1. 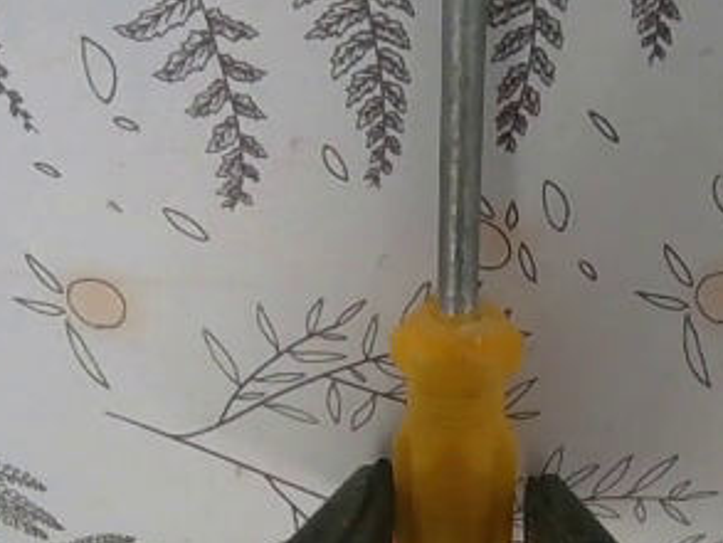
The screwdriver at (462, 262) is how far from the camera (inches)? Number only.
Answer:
5.0
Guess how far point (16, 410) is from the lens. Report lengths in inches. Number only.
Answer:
6.1
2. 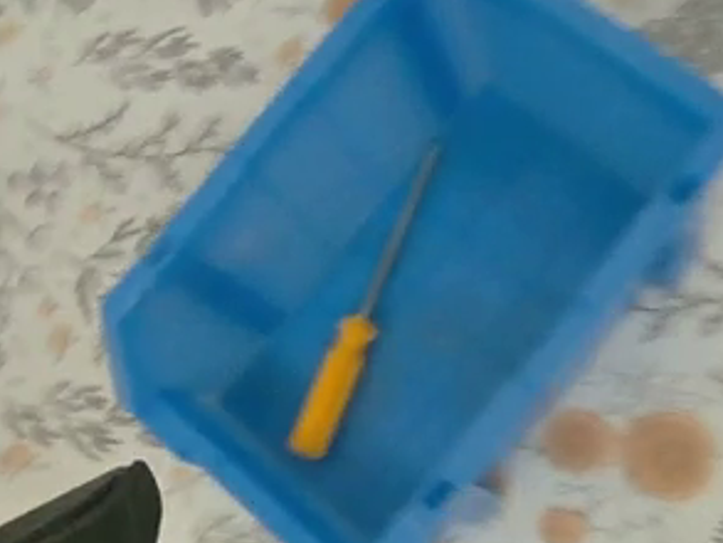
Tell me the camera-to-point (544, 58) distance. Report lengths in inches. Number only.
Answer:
15.8
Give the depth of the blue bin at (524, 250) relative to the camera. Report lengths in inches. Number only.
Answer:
17.9
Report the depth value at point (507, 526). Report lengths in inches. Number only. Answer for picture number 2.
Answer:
16.7
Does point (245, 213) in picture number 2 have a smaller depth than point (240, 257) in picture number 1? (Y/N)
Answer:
N.
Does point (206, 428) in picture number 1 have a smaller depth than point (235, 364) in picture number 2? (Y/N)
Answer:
Y.
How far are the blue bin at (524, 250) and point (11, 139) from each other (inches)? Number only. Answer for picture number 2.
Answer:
11.4
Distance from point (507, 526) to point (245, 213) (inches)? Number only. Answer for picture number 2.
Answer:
7.0
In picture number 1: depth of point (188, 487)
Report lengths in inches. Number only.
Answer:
6.1
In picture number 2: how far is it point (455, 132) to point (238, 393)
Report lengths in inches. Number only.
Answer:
6.5
